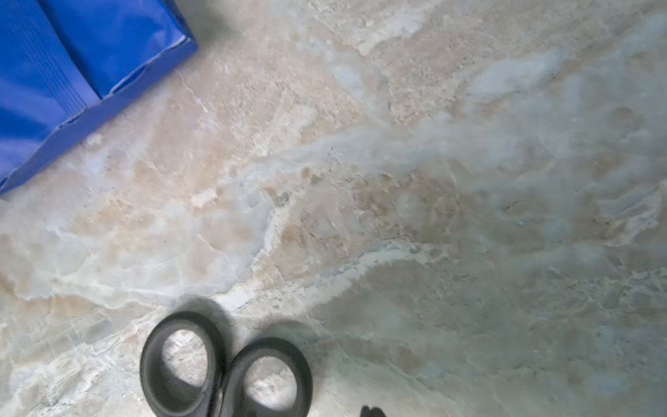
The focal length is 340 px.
Is the spot at pixel (577, 26) less than 28 cm out from the lens? yep
Camera-to-spot at pixel (210, 234) range? I need it in centimeters. Just the number. 12.8
From the spot at pixel (634, 130), how far is the spot at pixel (289, 344)? I need it in centimeters. Just the number. 15.2
How far does the camera sit from the spot at pixel (602, 307)? I need it in centimeters. Just the number. 13.5
